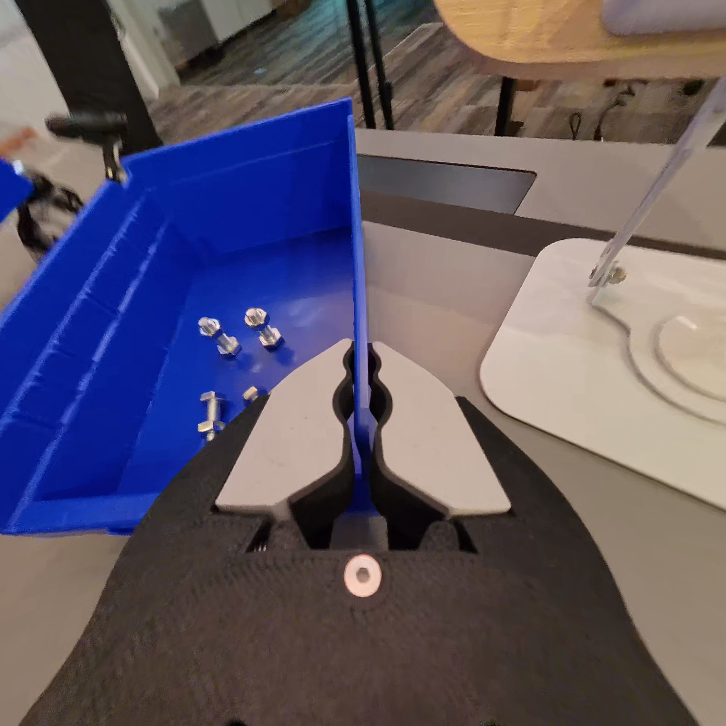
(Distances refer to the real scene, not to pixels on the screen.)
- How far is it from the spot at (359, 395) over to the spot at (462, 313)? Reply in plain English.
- Just about 15.5 cm.
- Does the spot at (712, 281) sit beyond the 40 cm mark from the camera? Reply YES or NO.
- NO
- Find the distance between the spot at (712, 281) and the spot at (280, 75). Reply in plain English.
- Looks like 425.4 cm.
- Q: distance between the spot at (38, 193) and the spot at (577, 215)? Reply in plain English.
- That's roughly 76.9 cm.
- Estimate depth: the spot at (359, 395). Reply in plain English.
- Roughly 11.3 cm.
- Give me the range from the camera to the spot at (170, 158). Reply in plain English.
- 26.4 cm, roughly.
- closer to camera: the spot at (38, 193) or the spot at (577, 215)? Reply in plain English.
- It looks like the spot at (577, 215) is nearer.
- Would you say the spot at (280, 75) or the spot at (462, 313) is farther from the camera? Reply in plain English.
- Farther: the spot at (280, 75)
